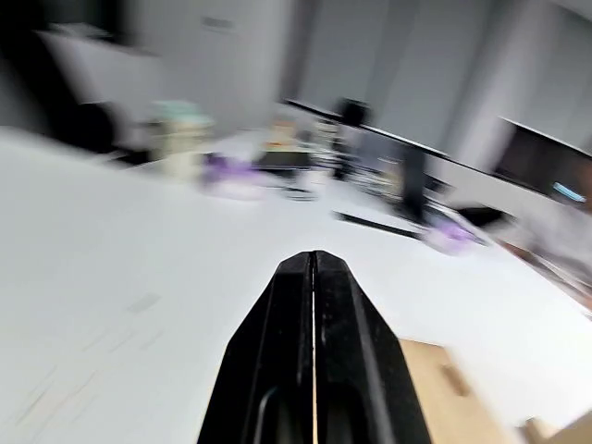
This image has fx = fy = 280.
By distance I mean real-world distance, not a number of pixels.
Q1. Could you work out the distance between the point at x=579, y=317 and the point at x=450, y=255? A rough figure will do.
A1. 317mm

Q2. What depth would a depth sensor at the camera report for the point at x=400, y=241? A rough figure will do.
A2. 733mm

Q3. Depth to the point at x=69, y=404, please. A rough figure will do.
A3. 191mm

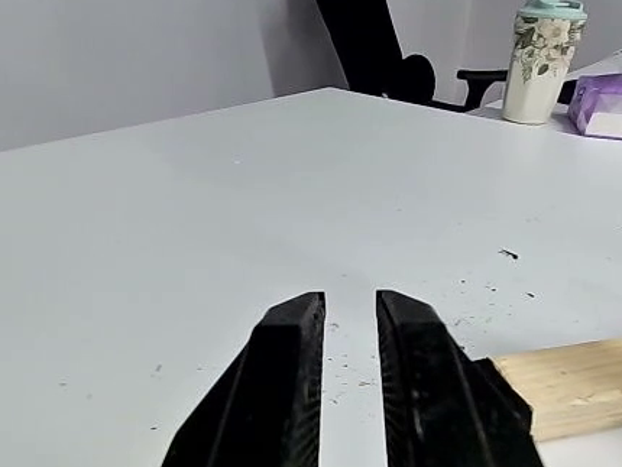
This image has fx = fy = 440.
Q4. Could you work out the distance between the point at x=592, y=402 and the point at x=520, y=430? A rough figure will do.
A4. 151mm

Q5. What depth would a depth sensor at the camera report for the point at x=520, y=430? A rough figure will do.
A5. 56mm

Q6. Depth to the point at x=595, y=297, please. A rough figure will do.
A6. 263mm

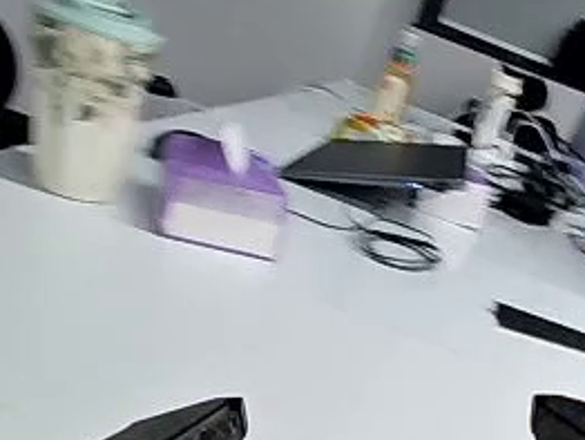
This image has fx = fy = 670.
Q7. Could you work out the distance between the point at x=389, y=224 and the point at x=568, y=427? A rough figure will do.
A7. 750mm

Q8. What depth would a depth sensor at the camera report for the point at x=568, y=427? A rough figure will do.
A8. 82mm

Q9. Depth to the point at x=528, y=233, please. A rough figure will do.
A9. 1038mm

